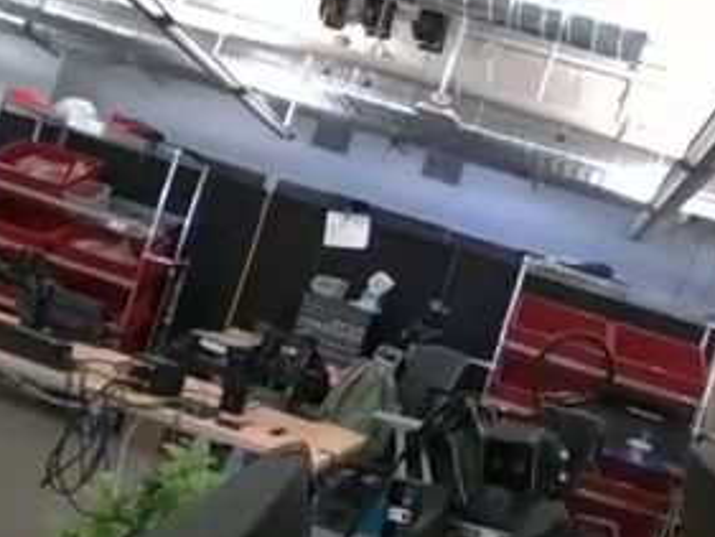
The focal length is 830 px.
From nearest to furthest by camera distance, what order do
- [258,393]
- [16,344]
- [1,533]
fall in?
[16,344], [258,393], [1,533]

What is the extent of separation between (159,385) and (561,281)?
330.8 centimetres

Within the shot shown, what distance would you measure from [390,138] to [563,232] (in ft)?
4.29

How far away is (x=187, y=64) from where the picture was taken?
226.70 inches

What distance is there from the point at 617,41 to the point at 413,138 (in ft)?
6.29

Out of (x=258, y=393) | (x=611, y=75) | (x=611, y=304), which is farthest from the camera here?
(x=611, y=304)

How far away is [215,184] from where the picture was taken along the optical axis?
18.602ft

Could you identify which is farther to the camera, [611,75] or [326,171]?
[326,171]

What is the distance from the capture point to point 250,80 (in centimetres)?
561.9

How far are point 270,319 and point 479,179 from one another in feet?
5.43

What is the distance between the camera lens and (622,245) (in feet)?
17.16

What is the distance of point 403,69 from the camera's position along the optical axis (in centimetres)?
478.1

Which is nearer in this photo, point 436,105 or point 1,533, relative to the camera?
point 1,533

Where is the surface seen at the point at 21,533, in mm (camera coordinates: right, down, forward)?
(-1298, 1030, 3226)

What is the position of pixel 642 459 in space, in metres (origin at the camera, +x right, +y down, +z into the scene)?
(1.682, 1.121, 4.652)

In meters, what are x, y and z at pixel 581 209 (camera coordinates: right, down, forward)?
(1.468, -0.379, 5.329)

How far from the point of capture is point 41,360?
229.5 centimetres

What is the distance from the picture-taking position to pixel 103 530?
2.169 feet

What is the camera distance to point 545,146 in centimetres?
508.3

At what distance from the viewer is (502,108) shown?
16.564 feet

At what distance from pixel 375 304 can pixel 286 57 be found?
5.383ft

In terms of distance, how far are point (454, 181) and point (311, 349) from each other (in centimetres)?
307.6

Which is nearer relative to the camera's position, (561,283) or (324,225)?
(561,283)
